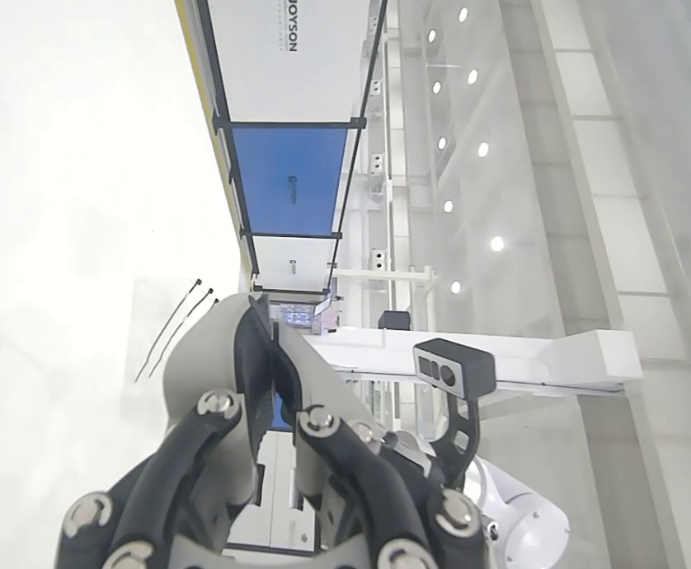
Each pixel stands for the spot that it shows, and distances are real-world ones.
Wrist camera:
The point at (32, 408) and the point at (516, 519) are 0.4 m apart.
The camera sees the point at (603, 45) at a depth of 3.5 m.
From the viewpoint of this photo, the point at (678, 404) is 2.7 m away.
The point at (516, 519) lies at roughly 0.4 m from the camera.
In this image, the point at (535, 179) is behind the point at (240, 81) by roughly 2.2 m.
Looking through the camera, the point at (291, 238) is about 2.6 m away.
